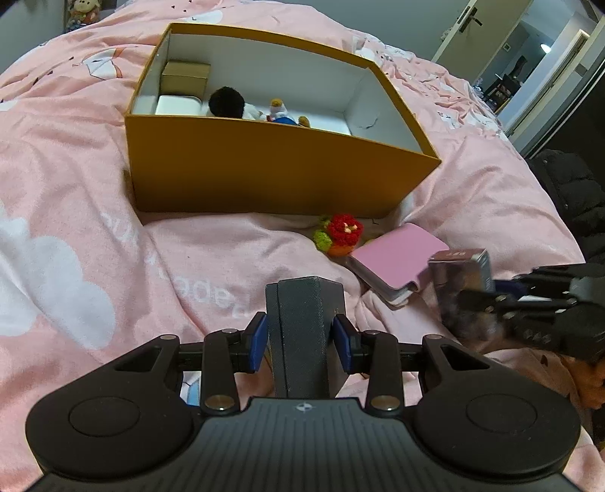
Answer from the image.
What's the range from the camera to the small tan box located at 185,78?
10.7 inches
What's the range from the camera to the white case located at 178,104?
11.1 inches
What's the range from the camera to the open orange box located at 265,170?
9.2 inches
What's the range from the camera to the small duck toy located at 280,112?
11.9 inches
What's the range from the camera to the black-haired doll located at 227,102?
8.6 inches
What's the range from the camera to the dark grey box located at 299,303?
5.4 inches
